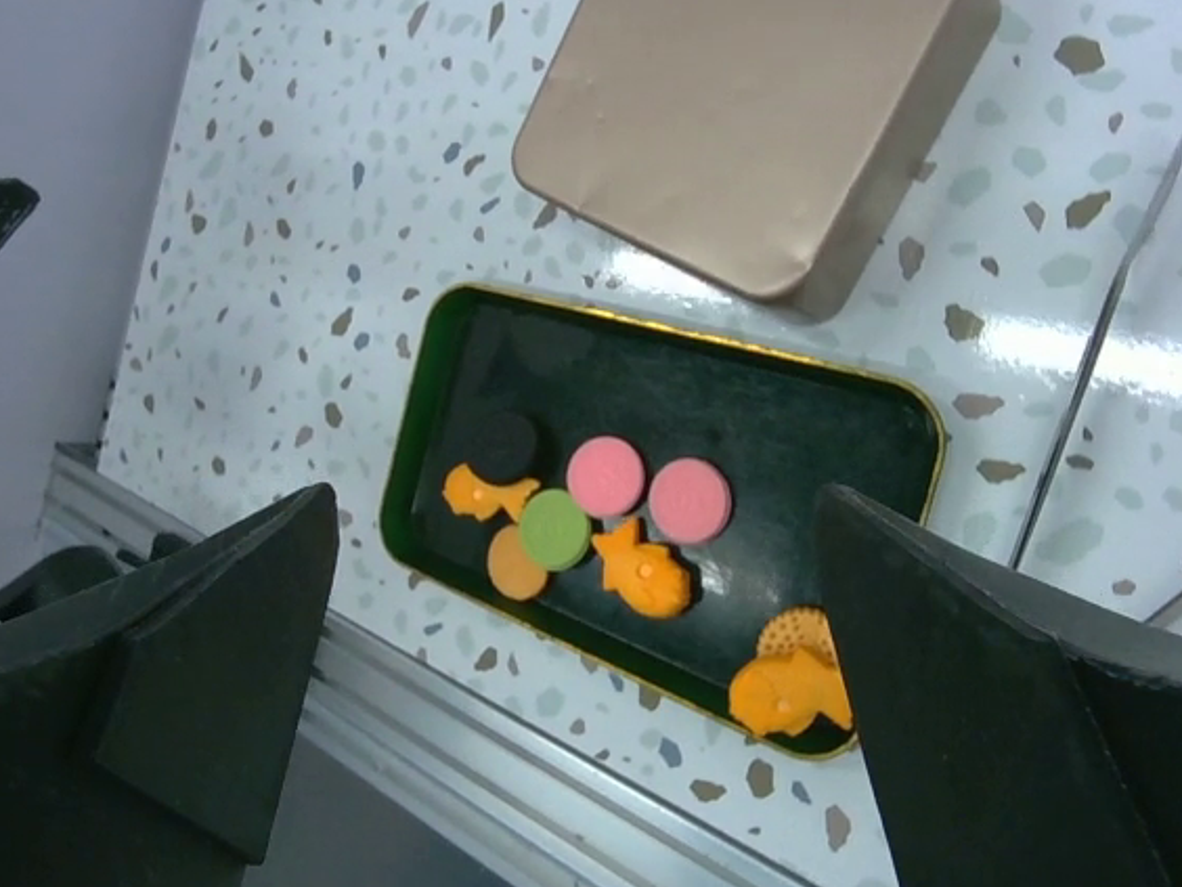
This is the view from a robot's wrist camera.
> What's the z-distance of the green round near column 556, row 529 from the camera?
around 46.5 centimetres
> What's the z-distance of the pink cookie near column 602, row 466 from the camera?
around 45.3 centimetres
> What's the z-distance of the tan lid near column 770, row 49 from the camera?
around 36.8 centimetres
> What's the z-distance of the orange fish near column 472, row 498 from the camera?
around 49.2 centimetres
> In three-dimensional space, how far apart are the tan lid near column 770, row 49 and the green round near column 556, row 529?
around 26.8 centimetres
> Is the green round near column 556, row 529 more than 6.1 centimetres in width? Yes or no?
no
